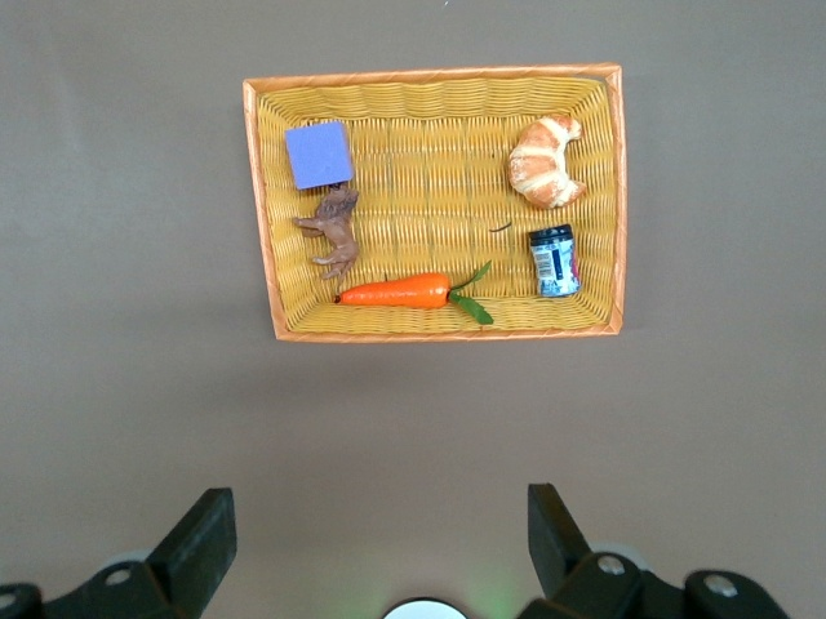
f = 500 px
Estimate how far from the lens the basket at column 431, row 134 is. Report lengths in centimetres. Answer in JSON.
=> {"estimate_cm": 57.6}
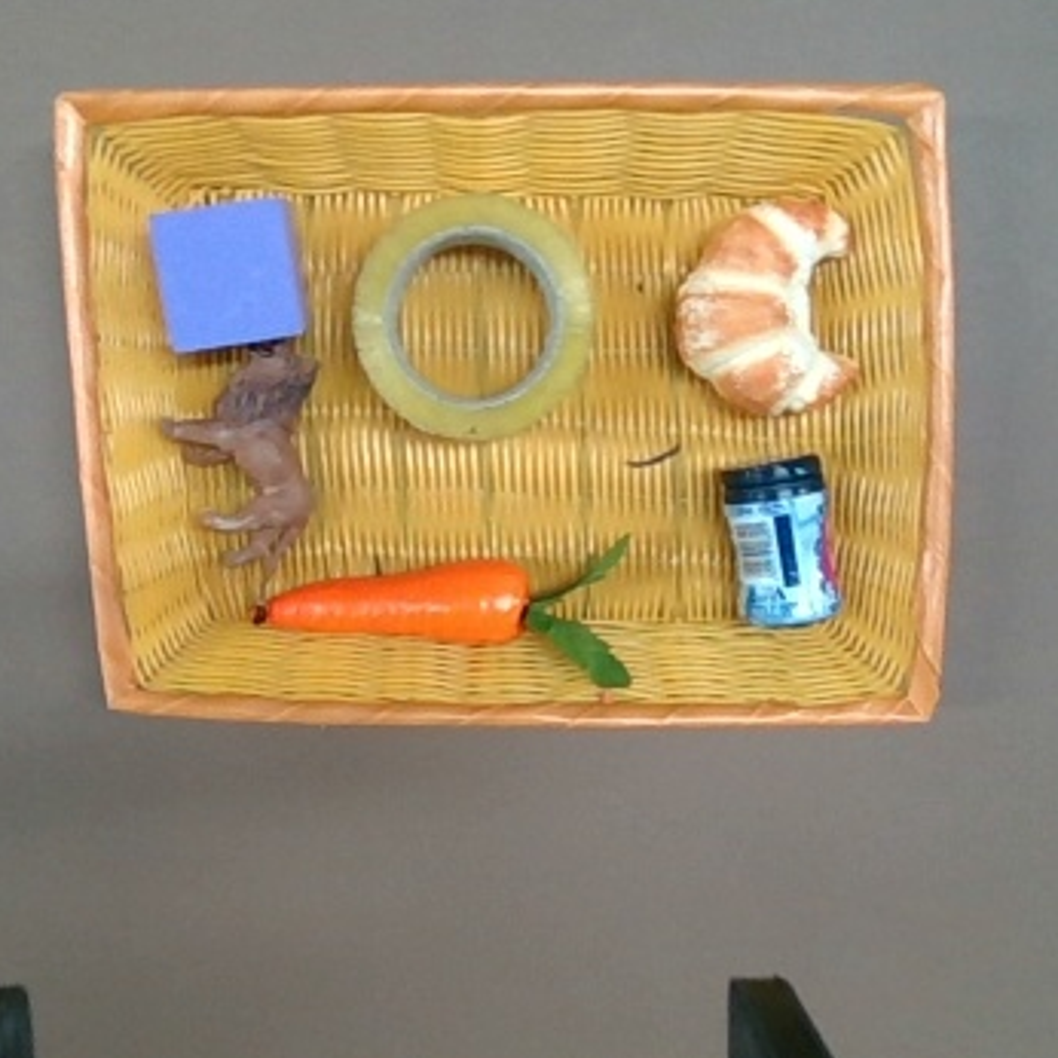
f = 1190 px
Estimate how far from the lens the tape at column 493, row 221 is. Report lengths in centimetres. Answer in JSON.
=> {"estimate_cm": 55.4}
